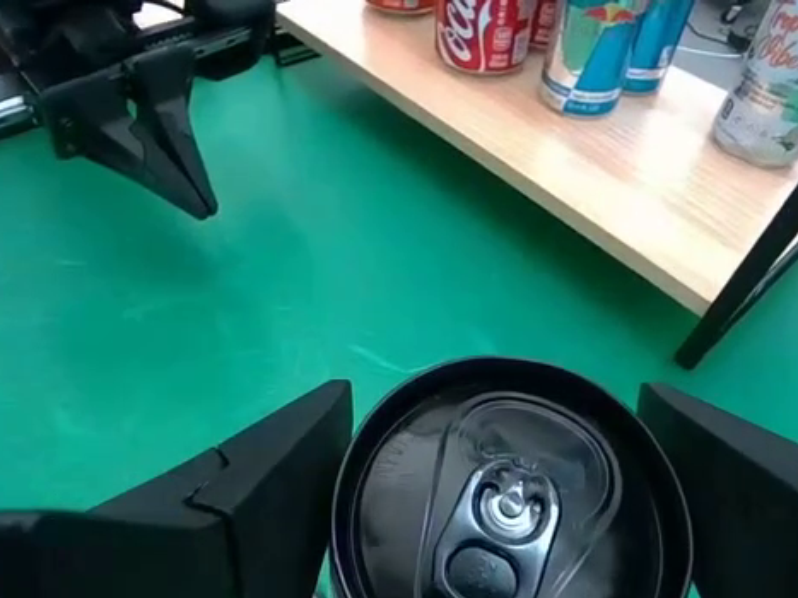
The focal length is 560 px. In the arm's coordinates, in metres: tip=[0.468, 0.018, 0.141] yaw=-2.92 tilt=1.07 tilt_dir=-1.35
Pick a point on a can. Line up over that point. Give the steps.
Can: at (590, 45)
Going straight down, the gripper lands at: (501, 404)
Error right in the picture ≈ 0.073 m
Error up in the picture ≈ 0.275 m
Picture right, in the arm's axes = (cos(yaw), sin(yaw)) = (cos(-2.92), sin(-2.92)) = (-0.976, -0.220)
Picture up, in the arm's axes = (-sin(yaw), cos(yaw)) = (0.220, -0.976)
Move = error right × picture right + error up × picture up = 0.073 × (-0.976, -0.220) + 0.275 × (0.220, -0.976) = (-0.011, -0.284) m
New position = tip + move = (0.468, 0.018) + (-0.011, -0.284) = (0.457, -0.266) m
Length of the move = √((-0.011)² + (-0.284)²) = 0.284 m
Already lined up (within 0.02 m)? 0.284 ≥ 0.02, so no
